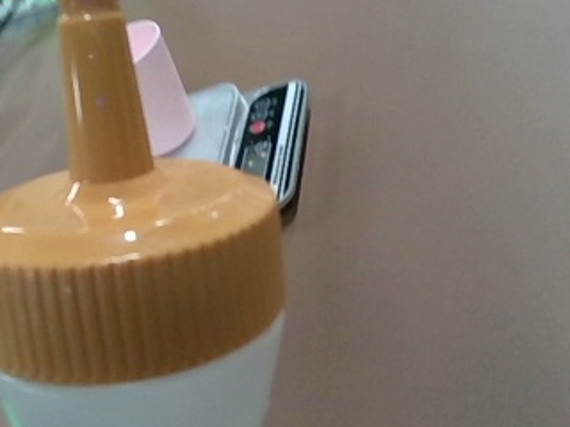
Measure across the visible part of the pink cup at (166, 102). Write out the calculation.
True size ≈ 9.6 cm
Edges: (150, 22), (175, 147)
Apparent size = √((175 − 150)² + (147 − 22)²) = 127 px
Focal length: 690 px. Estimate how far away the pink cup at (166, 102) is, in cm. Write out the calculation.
Distance = focal length × true size ÷ apparent size = 690 × 9.6 ÷ 127 = 52.2 cm
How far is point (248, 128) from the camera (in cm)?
54.9
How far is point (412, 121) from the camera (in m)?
0.505
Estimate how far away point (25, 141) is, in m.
0.780
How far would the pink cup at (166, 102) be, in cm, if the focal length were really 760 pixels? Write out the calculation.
Distance = focal length × true size ÷ apparent size = 760 × 9.6 ÷ 127 = 57.4 cm
